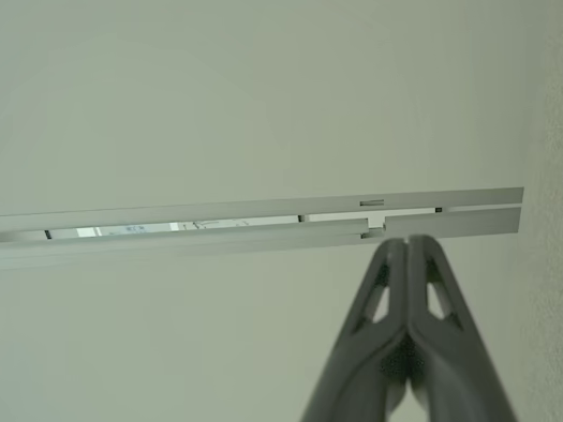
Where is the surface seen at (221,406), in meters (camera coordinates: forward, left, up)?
(0.959, 0.102, -0.342)

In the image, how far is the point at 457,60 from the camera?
0.645 metres

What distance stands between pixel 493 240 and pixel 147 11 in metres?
0.567

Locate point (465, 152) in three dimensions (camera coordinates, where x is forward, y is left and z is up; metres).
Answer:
(0.707, -0.255, 0.082)

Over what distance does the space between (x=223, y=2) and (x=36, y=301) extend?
1.775ft

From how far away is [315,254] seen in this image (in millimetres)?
798

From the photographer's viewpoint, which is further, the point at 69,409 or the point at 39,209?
the point at 69,409

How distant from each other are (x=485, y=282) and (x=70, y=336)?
66.4cm

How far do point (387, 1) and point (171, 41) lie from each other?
27.1 centimetres

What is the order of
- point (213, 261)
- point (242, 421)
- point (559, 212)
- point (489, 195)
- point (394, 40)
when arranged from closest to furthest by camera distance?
1. point (559, 212)
2. point (394, 40)
3. point (489, 195)
4. point (213, 261)
5. point (242, 421)

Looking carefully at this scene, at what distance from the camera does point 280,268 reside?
81.6cm

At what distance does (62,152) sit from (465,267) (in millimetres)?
600

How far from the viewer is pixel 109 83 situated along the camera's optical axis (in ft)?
2.388

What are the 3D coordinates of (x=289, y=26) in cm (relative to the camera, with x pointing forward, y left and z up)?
(65.5, -1.0, 22.6)

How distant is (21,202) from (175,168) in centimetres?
23.4

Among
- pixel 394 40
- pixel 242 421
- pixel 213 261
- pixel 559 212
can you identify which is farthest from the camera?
pixel 242 421

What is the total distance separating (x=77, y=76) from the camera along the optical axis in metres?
0.728

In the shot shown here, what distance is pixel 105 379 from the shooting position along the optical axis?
94.9 cm

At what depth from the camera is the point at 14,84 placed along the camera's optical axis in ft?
2.446

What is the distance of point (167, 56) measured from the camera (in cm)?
69.8

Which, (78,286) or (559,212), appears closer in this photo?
(559,212)

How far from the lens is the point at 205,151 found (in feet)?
2.481
